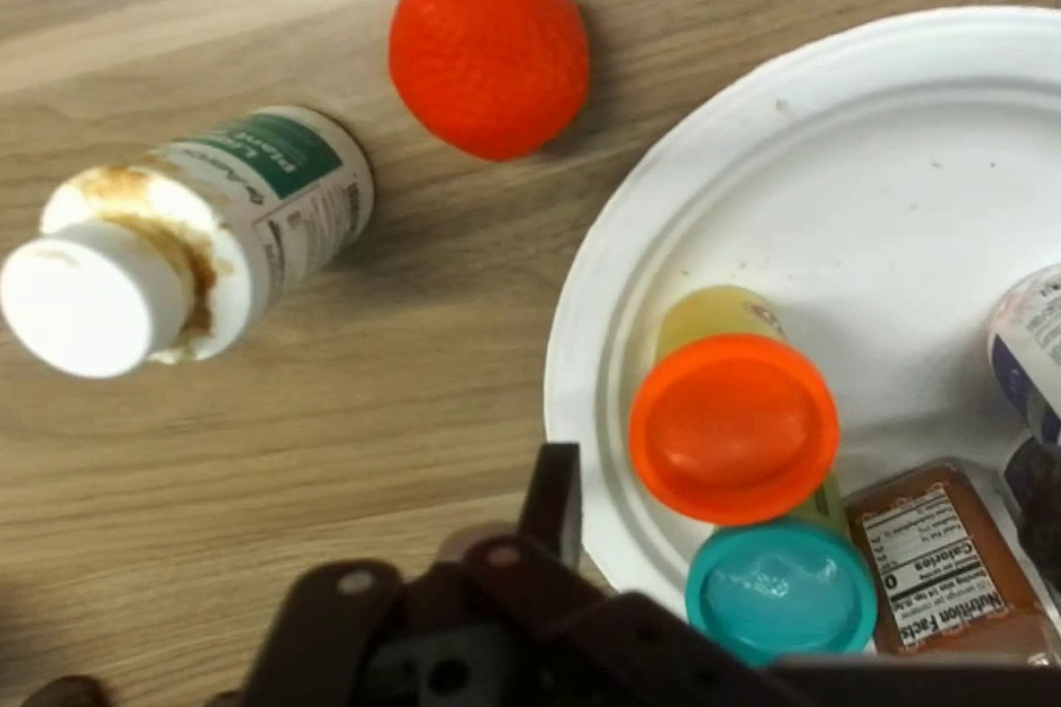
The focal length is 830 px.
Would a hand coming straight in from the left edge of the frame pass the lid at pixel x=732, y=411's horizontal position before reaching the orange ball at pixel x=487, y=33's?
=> no
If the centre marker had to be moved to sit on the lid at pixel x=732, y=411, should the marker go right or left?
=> right
